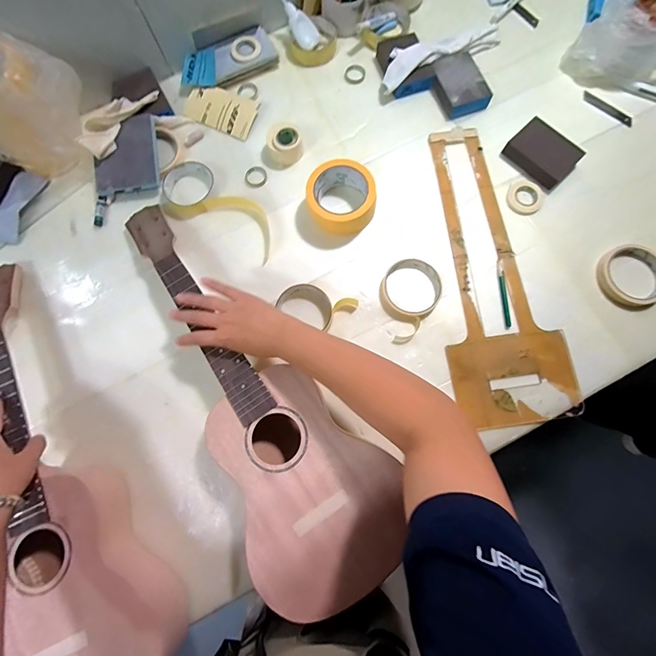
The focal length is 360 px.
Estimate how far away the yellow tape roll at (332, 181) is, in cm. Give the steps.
Edge pixels: (342, 158), (342, 236)
Actual span ≈ 11.5 cm
Span in the image = 236 − 158 = 78 px
Depth = focal length × actual span ÷ span in the image = 360 × 11.5 ÷ 78 = 53.1 cm
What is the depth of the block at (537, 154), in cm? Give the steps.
Edge pixels: (516, 133), (569, 175)
Actual span ≈ 10.4 cm
Span in the image = √((569 − 516)² + (175 − 133)²) = 68 px
Depth = focal length × actual span ÷ span in the image = 360 × 10.4 ÷ 68 = 55.1 cm
